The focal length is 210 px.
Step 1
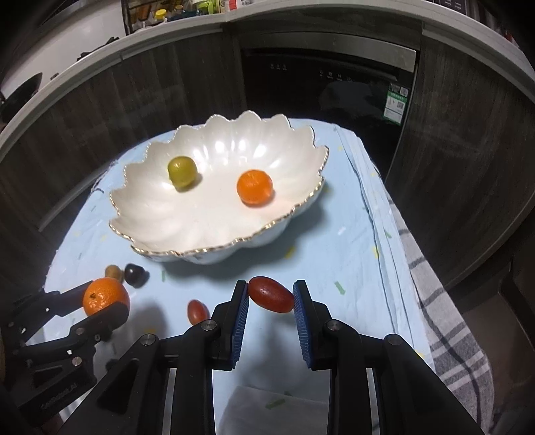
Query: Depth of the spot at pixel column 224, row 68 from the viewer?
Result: Approximately 57.1 centimetres.
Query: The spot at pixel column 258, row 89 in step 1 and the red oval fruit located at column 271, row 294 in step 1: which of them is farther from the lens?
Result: The spot at pixel column 258, row 89 in step 1 is further.
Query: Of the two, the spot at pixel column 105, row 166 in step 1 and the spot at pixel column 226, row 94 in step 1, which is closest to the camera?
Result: That's the spot at pixel column 105, row 166 in step 1.
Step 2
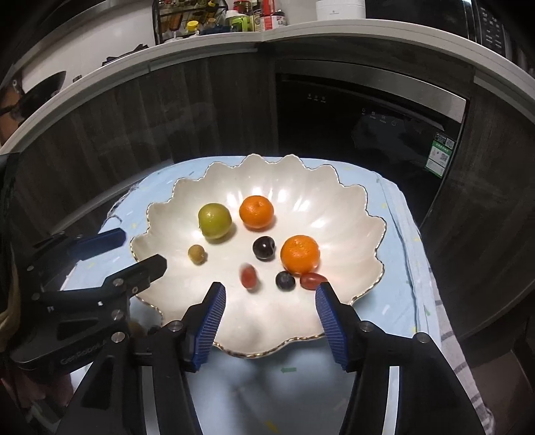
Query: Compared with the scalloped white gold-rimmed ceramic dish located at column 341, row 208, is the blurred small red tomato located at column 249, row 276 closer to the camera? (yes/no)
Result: Yes
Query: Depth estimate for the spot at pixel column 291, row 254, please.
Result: Roughly 21.7 centimetres.
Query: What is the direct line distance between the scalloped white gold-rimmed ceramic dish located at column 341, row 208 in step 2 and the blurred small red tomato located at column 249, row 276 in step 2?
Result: Around 14.4 centimetres.
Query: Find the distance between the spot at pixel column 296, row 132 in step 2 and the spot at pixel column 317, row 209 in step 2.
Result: Around 46.9 centimetres.
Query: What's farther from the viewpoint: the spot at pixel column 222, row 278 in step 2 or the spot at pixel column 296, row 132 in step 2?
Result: The spot at pixel column 296, row 132 in step 2, I'd say.
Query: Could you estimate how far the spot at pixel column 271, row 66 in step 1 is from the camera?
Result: 48.6 centimetres, roughly.
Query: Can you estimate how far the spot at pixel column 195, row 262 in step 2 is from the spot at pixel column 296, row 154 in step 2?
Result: Best guess: 58.2 centimetres.
